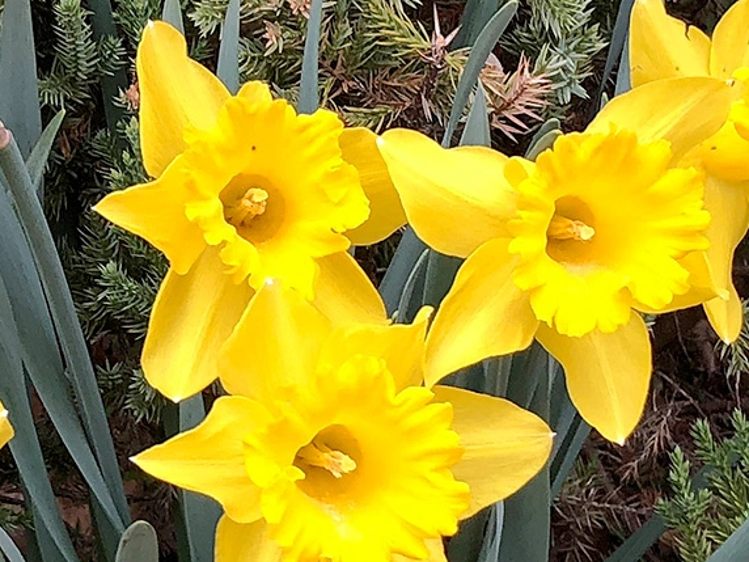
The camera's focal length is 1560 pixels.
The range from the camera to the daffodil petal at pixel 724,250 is 36.8 cm.
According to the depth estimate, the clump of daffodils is 32.8 cm from the camera.
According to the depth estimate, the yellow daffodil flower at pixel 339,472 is 34.5 cm from the camera.
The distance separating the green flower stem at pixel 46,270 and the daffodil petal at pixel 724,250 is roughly 16.7 cm.
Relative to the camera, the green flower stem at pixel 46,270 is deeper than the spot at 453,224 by 5.3 cm.
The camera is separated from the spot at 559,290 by 33.7 cm.
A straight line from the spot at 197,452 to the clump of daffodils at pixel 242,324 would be 2.9 cm long.
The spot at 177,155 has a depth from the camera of 35.5 cm.
